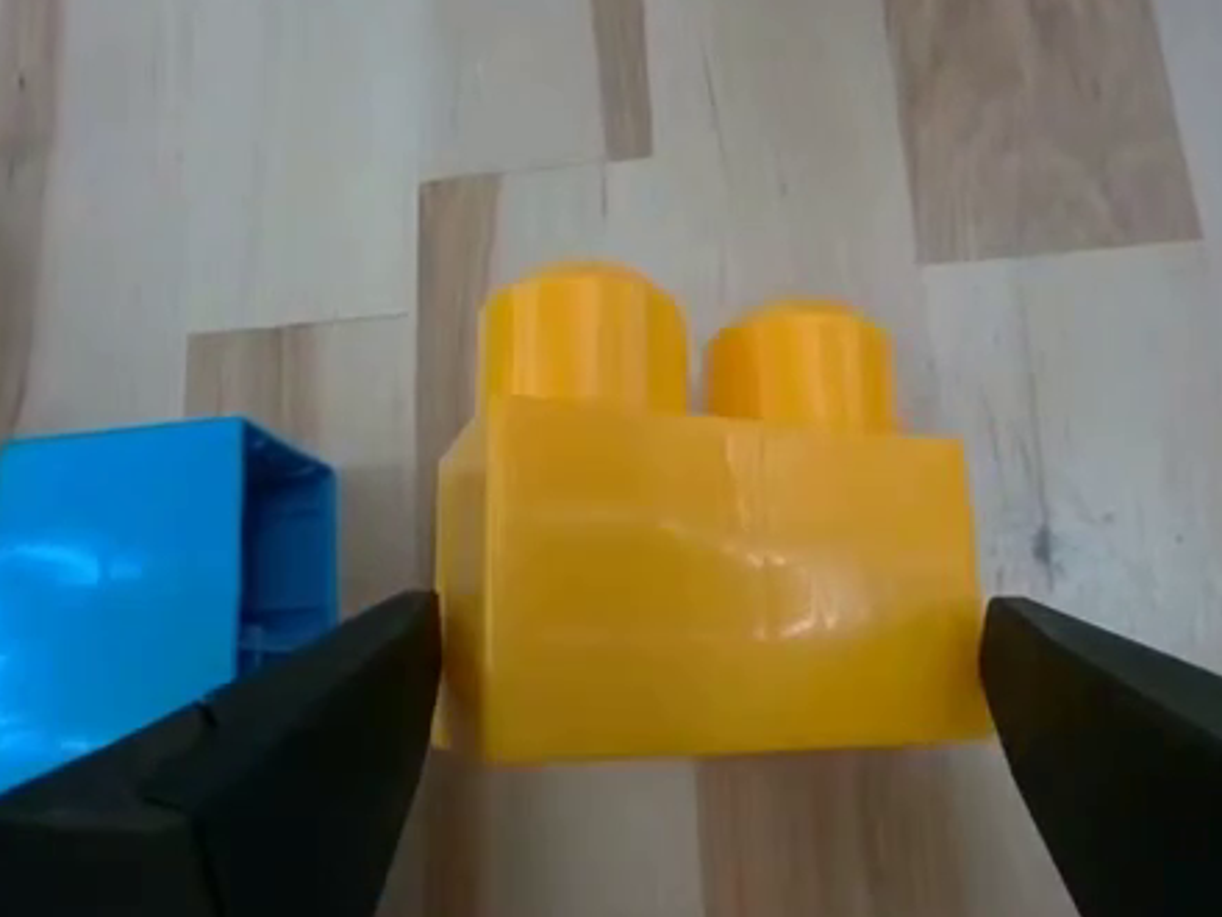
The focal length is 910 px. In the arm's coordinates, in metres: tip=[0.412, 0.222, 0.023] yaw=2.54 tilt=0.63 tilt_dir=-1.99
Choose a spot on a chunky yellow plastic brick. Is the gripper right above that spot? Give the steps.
Chunky yellow plastic brick: pixel (701, 576)
Where the gripper would land: (719, 628)
Offset right in the picture ~ -0.003 m
Offset up in the picture ~ 0.006 m
Picture right, in the arm's axes = (cos(yaw), sin(yaw)) = (cos(2.54), sin(2.54)) = (-0.824, 0.566)
Picture up, in the arm's axes = (-sin(yaw), cos(yaw)) = (-0.566, -0.824)
Move = offset right * picture right + offset up * picture up = -0.003 * (-0.824, 0.566) + 0.006 * (-0.566, -0.824) = (-0.001, -0.007) m
New position = tip + move = (0.412, 0.222) + (-0.001, -0.007) = (0.411, 0.215) m
Length of the move = sqrt((-0.001)**2 + (-0.007)**2) = 0.007 m
Lined up (within 0.02 m)? 0.007 < 0.02, so yes
